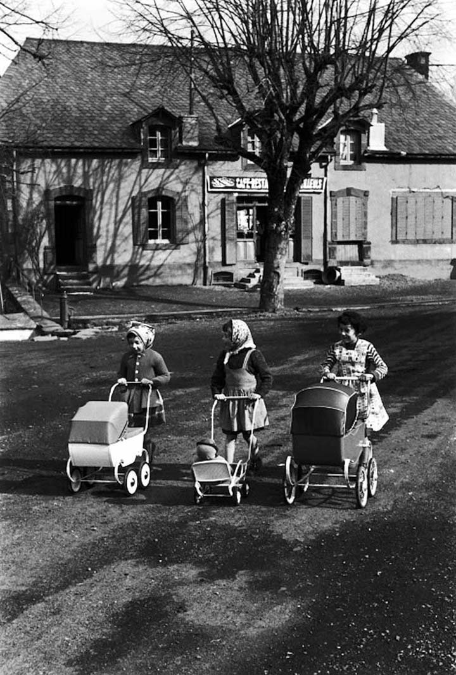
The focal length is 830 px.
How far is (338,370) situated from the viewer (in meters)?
8.22

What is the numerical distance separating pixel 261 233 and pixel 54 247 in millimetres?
7770

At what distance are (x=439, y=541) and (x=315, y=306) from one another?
17.4m

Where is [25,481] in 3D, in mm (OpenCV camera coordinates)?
(-2074, 1477, 8477)

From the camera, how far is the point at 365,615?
536 cm

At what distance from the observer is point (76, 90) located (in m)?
29.1

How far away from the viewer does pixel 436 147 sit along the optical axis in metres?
31.9

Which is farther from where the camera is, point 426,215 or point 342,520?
point 426,215

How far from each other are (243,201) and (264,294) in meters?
8.31

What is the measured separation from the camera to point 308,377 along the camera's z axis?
532 inches

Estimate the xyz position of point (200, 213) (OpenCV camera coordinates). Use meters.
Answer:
(-0.97, -4.39, 29.19)

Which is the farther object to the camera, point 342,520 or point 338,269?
point 338,269

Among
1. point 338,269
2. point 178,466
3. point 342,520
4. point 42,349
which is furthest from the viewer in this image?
point 338,269

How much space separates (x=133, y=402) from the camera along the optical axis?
27.9 ft

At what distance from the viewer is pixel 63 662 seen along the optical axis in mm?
4832

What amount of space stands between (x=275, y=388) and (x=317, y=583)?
7000 mm

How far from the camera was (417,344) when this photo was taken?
16.8 metres

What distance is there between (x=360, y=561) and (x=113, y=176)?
23.3m

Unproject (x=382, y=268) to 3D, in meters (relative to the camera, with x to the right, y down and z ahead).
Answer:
(5.96, -2.67, 31.84)

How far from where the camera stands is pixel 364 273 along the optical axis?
98.8 feet

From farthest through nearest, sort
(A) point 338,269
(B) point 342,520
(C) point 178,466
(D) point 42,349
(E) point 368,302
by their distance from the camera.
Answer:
1. (A) point 338,269
2. (E) point 368,302
3. (D) point 42,349
4. (C) point 178,466
5. (B) point 342,520

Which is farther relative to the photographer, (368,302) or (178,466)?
(368,302)

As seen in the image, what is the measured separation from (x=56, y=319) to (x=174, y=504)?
1368cm
